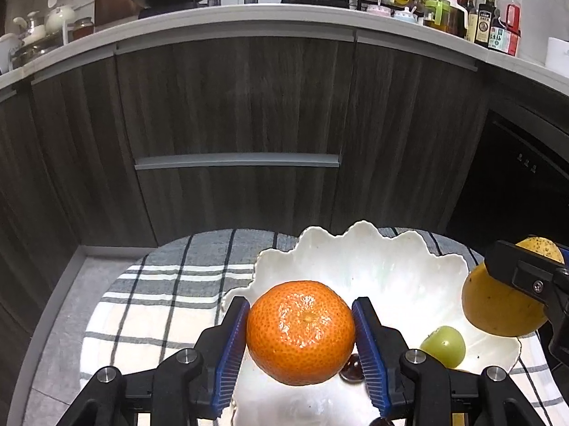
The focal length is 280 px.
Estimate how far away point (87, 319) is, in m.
0.728
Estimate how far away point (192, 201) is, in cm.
78.5
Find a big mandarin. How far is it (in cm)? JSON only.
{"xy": [299, 335], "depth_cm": 9.5}
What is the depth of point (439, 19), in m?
0.555
